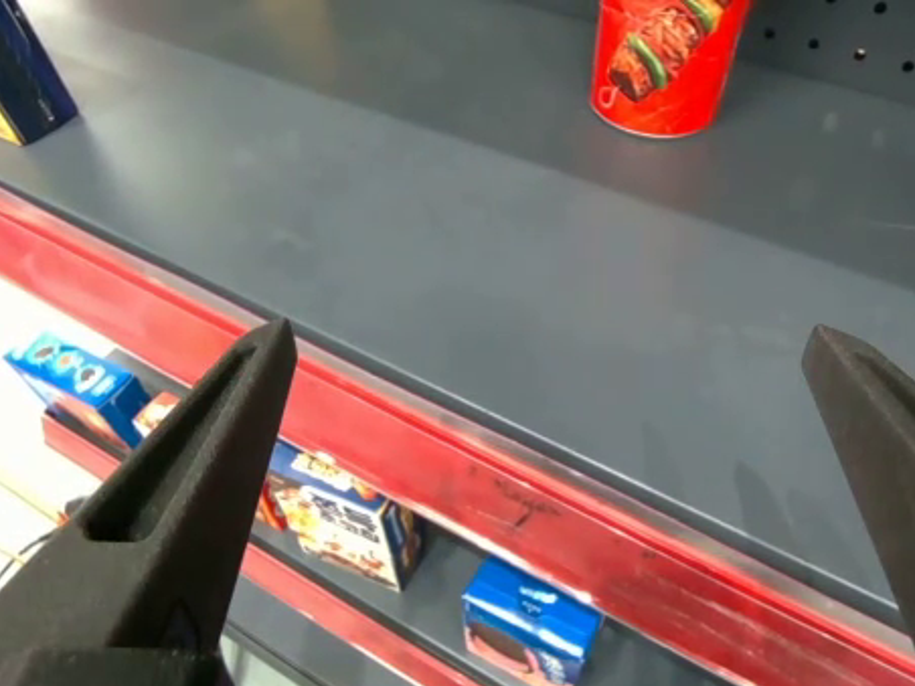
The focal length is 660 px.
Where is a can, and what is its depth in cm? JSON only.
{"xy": [664, 39], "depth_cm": 32.1}
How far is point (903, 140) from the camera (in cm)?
36.4
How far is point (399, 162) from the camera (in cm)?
34.5
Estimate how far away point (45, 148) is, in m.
0.34
